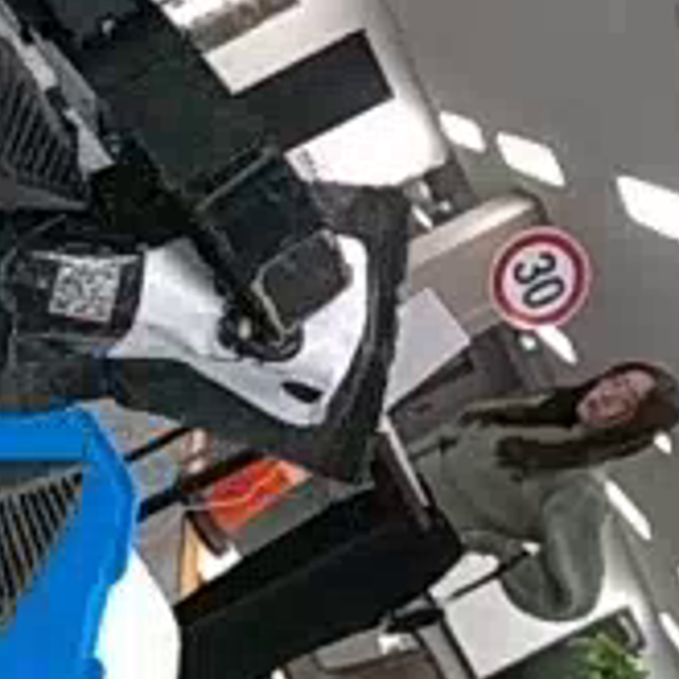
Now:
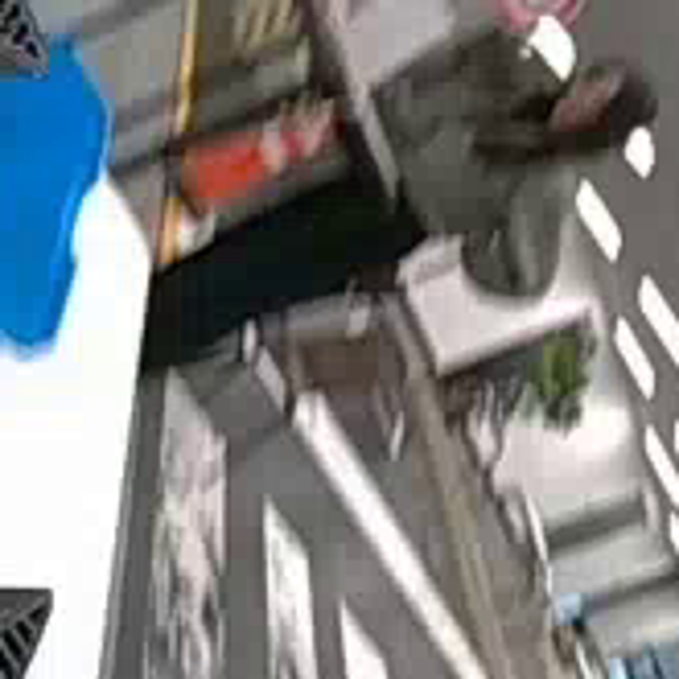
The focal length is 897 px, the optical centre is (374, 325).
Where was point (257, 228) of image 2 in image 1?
[284, 561]
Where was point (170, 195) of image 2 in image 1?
[187, 530]
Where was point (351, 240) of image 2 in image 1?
[382, 565]
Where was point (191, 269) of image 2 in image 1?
[215, 609]
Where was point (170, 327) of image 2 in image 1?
[194, 676]
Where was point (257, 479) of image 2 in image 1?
out of view
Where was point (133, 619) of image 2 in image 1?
out of view
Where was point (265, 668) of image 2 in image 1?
out of view
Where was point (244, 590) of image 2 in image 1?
out of view
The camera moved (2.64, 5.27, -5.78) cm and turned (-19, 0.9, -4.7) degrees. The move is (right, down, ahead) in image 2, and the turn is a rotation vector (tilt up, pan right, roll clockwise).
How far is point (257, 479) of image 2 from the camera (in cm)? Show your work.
Same point in image 1: out of view, so can't triangulate
Estimated depth ≈ 342.8 cm
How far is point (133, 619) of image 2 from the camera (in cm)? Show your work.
Same point in image 1: out of view, so can't triangulate
Estimated depth ≈ 212.1 cm
